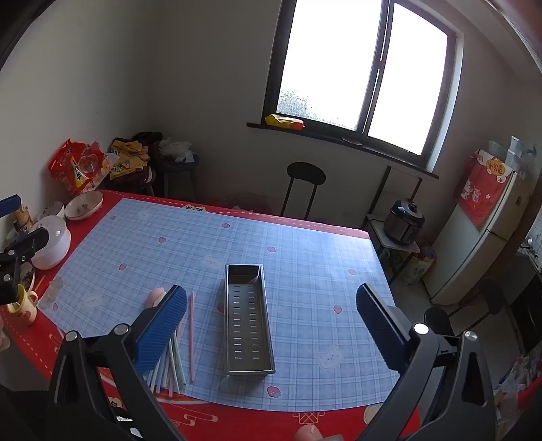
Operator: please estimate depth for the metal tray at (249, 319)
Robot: The metal tray at (249, 319) sits about 45.4 cm away.
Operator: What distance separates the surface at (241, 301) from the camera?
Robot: 49.0 cm from the camera.
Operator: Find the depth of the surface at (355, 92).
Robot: It's 116.2 cm away.
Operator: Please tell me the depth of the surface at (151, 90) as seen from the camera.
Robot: Somewhere near 107.4 cm.
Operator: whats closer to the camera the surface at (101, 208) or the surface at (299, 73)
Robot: The nearer one is the surface at (101, 208).
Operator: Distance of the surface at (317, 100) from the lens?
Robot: It's about 123.4 cm away.
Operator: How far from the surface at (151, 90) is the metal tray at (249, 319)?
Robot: Close to 154.9 cm.
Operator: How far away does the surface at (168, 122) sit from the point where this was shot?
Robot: The depth is 122.4 cm.
